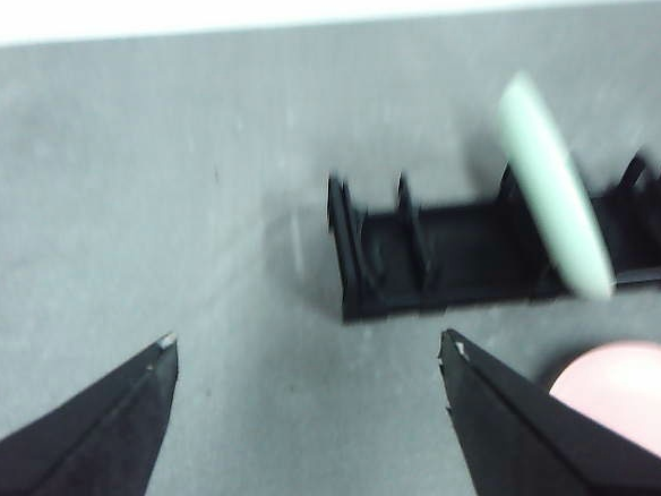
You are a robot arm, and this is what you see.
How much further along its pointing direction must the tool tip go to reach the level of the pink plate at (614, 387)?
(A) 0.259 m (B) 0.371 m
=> (A) 0.259 m
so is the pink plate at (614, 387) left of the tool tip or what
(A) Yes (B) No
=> (B) No
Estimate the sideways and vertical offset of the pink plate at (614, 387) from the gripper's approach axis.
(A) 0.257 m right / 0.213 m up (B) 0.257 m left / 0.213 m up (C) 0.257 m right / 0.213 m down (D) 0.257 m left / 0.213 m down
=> (C) 0.257 m right / 0.213 m down
